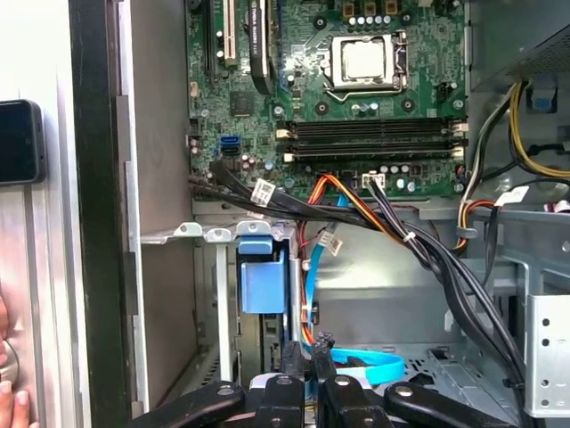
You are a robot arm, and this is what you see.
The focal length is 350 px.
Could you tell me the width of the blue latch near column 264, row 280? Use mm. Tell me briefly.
Roughly 22 millimeters.

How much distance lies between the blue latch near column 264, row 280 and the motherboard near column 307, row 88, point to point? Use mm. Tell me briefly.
199 millimeters or so.

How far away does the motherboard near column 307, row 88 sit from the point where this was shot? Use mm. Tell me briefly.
Estimated at 311 millimeters.

